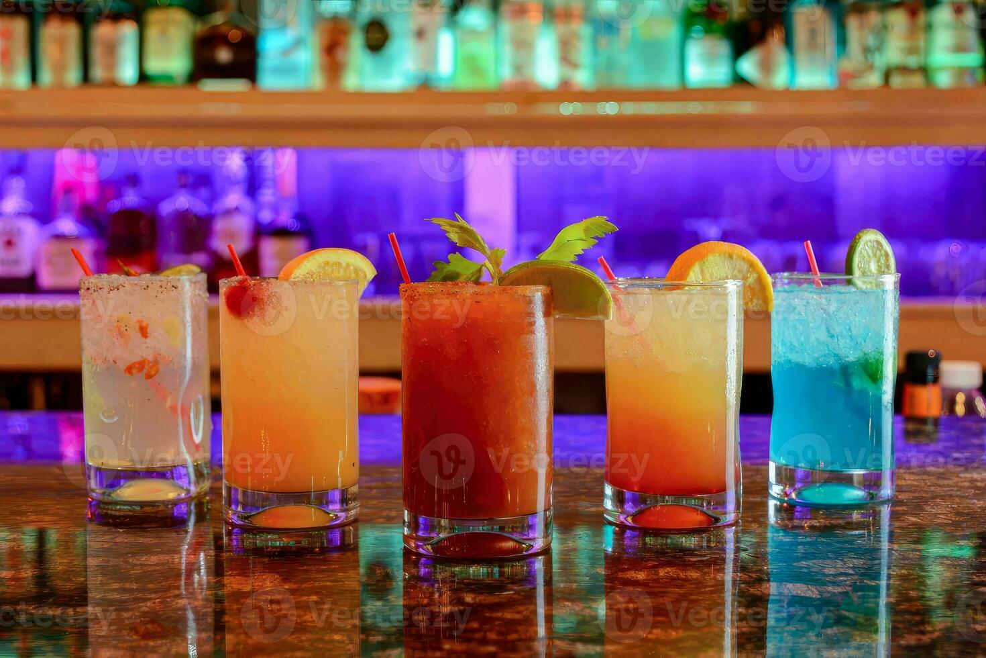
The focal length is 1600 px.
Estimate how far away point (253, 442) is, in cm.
91.1
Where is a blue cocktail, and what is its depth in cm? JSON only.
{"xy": [833, 388], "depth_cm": 96.9}
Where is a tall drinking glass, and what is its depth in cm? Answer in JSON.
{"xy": [477, 418], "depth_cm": 85.0}
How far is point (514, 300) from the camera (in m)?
0.853
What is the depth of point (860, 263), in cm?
97.7
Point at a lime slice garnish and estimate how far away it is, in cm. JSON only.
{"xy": [565, 287], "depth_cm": 87.0}
